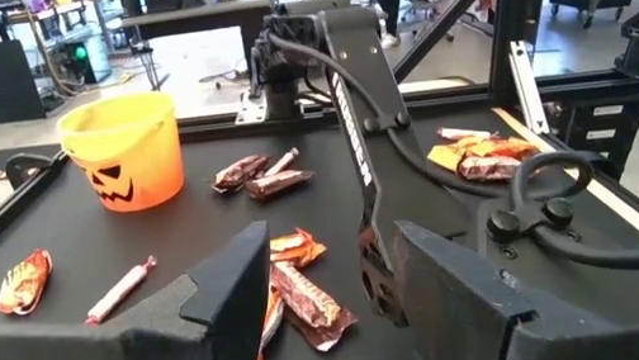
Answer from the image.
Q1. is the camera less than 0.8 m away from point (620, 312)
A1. Yes

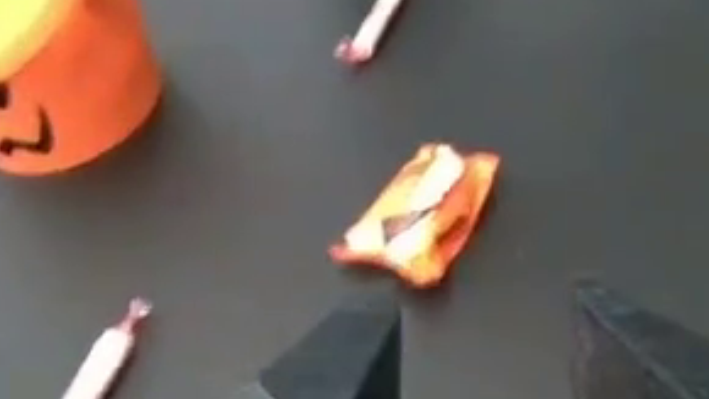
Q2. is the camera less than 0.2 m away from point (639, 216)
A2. No

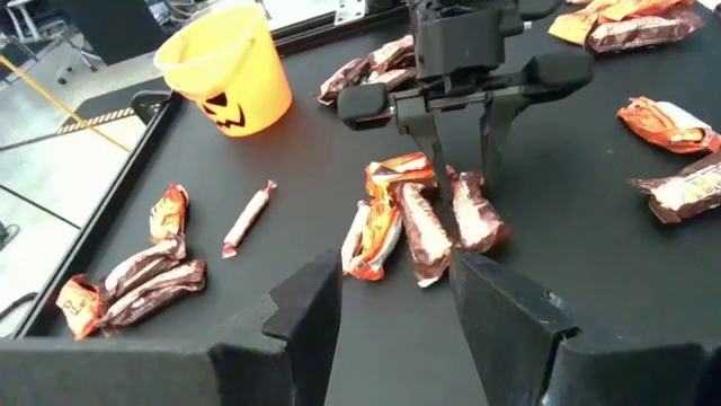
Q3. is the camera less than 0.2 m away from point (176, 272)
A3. No

